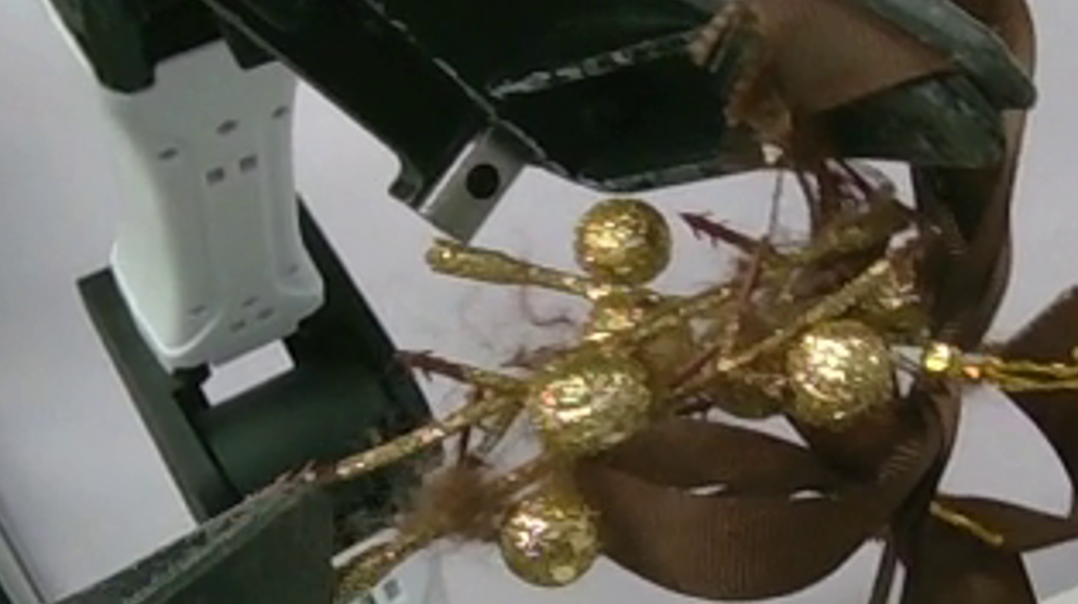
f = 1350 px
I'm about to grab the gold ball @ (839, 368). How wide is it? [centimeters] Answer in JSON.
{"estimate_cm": 1.2}
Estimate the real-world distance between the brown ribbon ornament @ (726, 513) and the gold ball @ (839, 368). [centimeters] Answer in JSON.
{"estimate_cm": 2.3}
